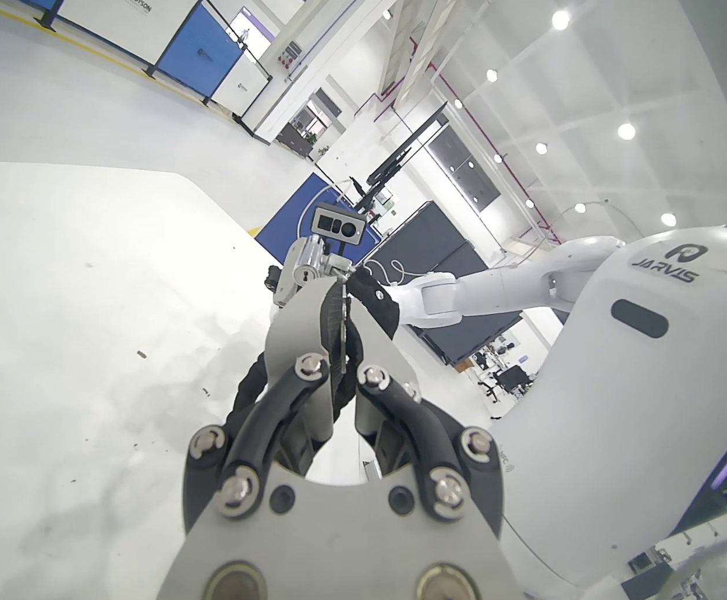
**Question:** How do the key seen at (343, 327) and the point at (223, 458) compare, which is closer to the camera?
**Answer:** point at (223, 458)

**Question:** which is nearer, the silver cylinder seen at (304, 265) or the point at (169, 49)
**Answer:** silver cylinder seen at (304, 265)

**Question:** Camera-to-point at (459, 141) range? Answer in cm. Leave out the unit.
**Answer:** 628

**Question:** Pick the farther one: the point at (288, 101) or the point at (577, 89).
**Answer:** point at (288, 101)

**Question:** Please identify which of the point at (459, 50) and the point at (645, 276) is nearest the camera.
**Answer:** point at (645, 276)

